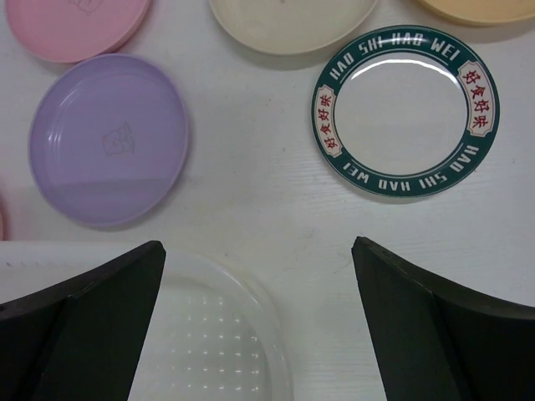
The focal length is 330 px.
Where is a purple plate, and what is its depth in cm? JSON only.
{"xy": [109, 134], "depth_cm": 39.4}
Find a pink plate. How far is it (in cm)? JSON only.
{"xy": [63, 31], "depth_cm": 41.5}
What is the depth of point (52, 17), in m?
0.420
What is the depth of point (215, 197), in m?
0.367
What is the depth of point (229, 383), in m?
0.332
